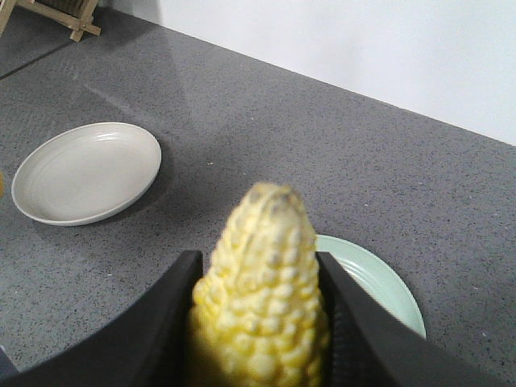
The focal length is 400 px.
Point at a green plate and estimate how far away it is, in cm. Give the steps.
Location: (387, 286)
Edges: (327, 235), (422, 318)
Size in pixels = √((422 − 327)² + (318 − 235)²) = 126 px
Actual size ≈ 12.0 cm
Depth = focal length × actual size / size in pixels = 400 × 12.0 / 126 = 38.1 cm
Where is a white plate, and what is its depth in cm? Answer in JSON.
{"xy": [88, 172], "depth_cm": 57.2}
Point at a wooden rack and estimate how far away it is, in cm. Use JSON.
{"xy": [56, 12], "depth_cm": 81.6}
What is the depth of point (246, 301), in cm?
8.3
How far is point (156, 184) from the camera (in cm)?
55.4
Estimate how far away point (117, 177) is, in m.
0.559
